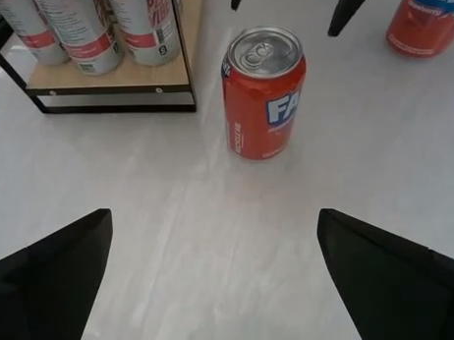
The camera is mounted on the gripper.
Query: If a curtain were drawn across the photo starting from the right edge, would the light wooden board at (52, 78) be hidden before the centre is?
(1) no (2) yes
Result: 1
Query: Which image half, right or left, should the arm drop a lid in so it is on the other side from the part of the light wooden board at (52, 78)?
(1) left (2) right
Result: 2
